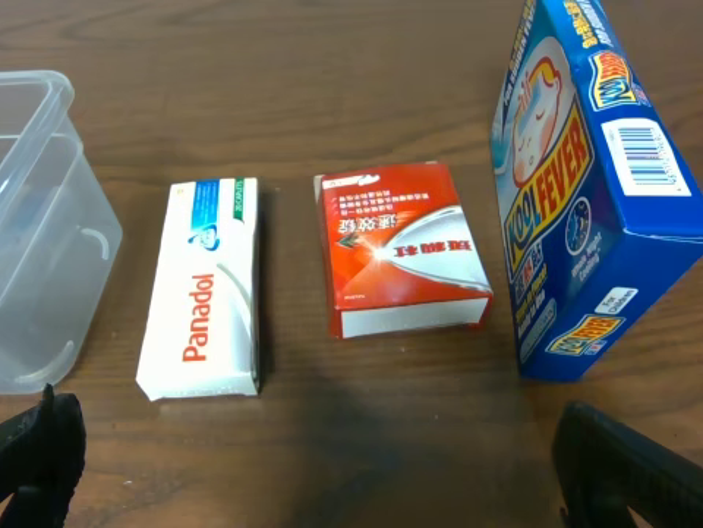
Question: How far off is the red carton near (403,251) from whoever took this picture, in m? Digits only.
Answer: 0.225

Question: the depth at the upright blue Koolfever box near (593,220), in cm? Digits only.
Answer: 16.0

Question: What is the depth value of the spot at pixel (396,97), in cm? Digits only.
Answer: 35.2

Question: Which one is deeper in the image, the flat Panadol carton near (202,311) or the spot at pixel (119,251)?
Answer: spot at pixel (119,251)

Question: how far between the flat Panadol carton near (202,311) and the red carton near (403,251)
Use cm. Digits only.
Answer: 9.7

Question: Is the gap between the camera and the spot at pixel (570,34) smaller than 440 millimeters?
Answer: Yes

